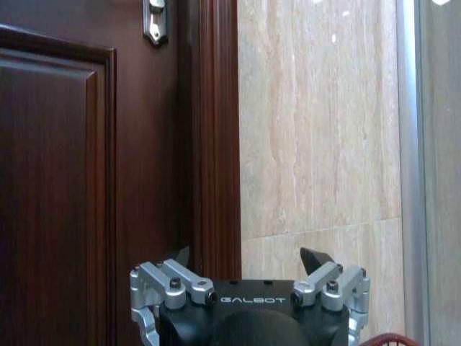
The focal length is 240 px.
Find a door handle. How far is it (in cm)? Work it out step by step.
Position in the image: (151, 30)
Endpoints: (143, 23), (166, 23)
Span in pixels = 166 - 143 = 23 px
Physical span ~ 4.4 cm
Distance from the camera = focal length * physical span / span in pixels = 240 * 4.4 / 23 = 45.9 cm
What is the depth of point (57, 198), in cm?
40.0
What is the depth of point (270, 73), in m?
0.466
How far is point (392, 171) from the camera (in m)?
0.626
